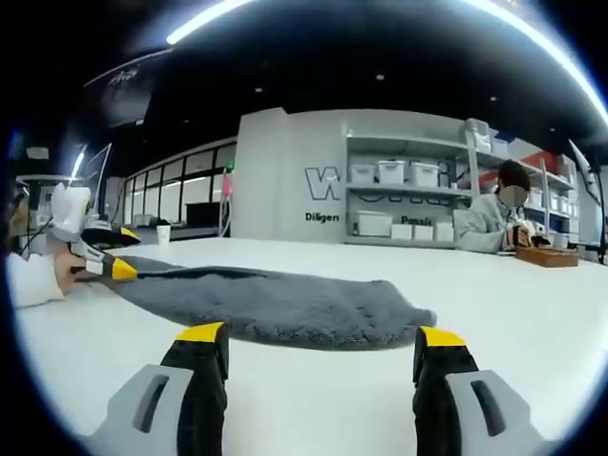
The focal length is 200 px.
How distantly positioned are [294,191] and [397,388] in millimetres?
2782

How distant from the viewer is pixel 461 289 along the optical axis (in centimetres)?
29.5

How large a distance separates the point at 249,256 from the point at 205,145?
13.446 ft

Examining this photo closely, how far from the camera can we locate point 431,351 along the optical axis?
0.072 m

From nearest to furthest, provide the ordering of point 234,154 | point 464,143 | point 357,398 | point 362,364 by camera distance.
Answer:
1. point 357,398
2. point 362,364
3. point 464,143
4. point 234,154

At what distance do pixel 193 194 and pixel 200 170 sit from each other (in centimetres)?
54.8

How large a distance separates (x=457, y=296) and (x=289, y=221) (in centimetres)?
262.8

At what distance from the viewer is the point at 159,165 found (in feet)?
13.057

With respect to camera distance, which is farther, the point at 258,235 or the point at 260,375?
the point at 258,235

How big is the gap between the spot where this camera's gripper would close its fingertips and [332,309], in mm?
103

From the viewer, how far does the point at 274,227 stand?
2.756 m

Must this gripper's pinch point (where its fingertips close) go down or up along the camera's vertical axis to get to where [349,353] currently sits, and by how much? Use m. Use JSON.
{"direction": "down", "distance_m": 0.046}

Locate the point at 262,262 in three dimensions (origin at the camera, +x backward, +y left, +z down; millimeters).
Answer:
(-514, 139, 68)

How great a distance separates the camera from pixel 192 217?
3.553 meters

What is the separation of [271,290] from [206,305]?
0.099 metres

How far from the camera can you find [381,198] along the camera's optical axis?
2508 mm

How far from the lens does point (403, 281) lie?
0.370m

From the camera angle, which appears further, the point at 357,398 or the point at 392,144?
the point at 392,144

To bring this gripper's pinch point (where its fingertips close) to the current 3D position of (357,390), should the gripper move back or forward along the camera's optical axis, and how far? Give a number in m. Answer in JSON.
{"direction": "back", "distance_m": 0.022}

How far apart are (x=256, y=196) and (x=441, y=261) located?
2.606 meters

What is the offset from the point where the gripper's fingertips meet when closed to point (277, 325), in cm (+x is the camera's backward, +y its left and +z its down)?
(-5.7, 4.9, 3.3)

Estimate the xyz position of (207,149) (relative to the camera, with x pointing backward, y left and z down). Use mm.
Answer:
(-3591, 2330, -1891)

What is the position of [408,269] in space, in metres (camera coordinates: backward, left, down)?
(-0.467, -0.234, 0.082)

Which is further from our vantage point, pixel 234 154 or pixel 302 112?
pixel 234 154

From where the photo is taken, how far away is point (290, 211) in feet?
9.153

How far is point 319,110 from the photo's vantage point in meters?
2.603

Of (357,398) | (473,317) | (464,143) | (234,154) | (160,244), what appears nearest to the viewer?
(357,398)
